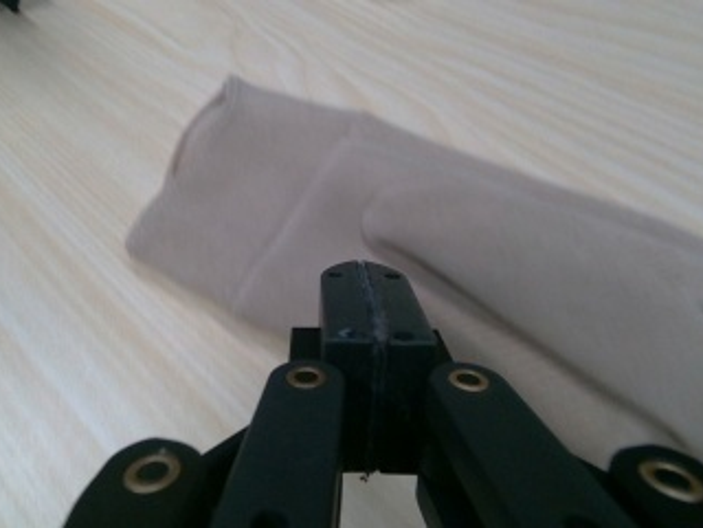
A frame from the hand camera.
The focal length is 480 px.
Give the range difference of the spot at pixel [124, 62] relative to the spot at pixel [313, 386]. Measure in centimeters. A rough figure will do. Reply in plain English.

By about 13 cm.

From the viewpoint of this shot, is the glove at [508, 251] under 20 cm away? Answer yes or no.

yes

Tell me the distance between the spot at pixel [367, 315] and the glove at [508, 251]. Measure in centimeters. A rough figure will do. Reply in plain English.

It comes to 8 cm.

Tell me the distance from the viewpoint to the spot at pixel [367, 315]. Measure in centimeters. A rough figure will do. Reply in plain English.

Around 8 cm.

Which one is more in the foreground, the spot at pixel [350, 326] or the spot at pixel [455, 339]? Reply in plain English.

The spot at pixel [350, 326], by the look of it.

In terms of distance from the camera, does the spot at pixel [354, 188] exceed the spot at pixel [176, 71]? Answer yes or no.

no

